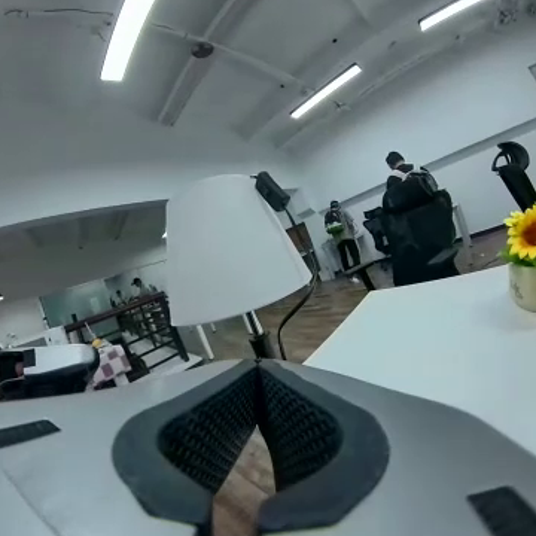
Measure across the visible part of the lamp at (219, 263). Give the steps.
True size ~ 16.6 cm
Edges: (167, 294), (281, 228)
Size in pixels = sqrt((281 - 167)**2 + (294 - 228)**2) = 132 px
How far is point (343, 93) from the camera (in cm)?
304.4
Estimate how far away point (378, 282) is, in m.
3.131
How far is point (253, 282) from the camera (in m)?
0.240
